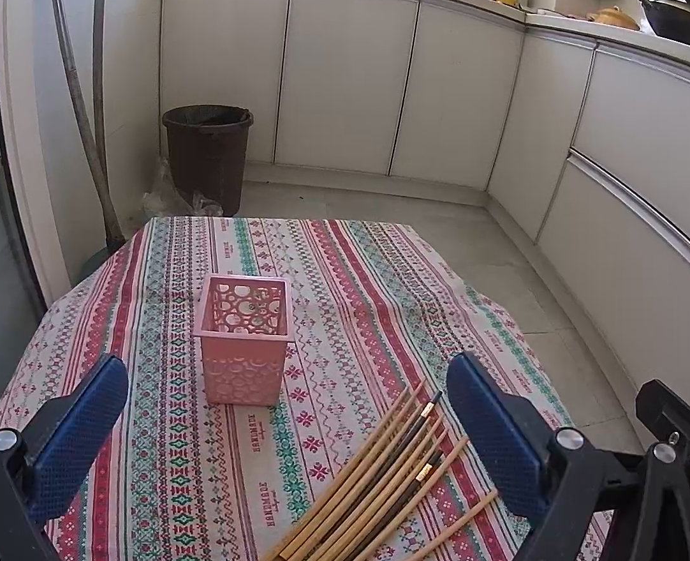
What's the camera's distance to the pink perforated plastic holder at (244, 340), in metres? 0.290
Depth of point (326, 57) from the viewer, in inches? 42.0
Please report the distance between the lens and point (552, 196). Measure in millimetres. 1032
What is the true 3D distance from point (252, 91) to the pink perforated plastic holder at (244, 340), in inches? 41.4
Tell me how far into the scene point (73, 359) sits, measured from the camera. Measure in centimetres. 33.3
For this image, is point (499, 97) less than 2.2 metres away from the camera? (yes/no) yes
